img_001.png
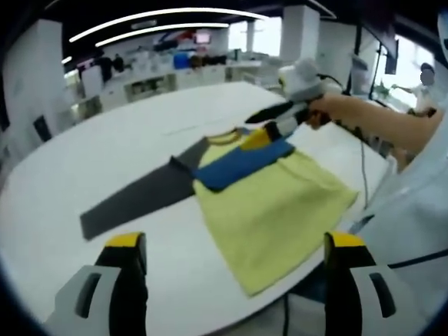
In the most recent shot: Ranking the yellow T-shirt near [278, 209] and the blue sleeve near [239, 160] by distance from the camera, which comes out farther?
the blue sleeve
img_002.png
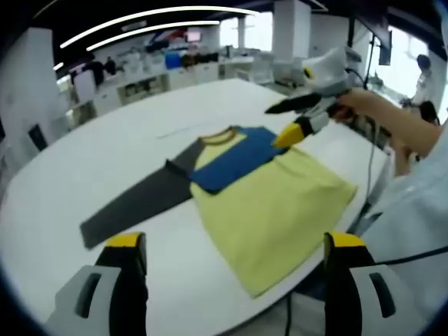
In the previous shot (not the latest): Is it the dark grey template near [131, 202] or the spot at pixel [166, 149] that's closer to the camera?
Going with the dark grey template near [131, 202].
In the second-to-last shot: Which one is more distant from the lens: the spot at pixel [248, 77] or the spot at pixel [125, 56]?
It would be the spot at pixel [125, 56].
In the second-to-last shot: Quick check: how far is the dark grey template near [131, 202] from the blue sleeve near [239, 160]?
Somewhere around 29.9 cm.
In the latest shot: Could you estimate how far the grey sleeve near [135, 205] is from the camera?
I'd say 33.8 cm.
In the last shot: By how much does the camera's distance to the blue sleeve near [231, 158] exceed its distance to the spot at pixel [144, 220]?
Around 13.2 cm, I think.
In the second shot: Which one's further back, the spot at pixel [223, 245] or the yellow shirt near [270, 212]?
The yellow shirt near [270, 212] is farther.
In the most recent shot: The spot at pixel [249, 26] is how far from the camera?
Estimated at 395.2 cm.
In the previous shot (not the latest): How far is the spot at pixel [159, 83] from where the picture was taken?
382.8 cm, roughly.
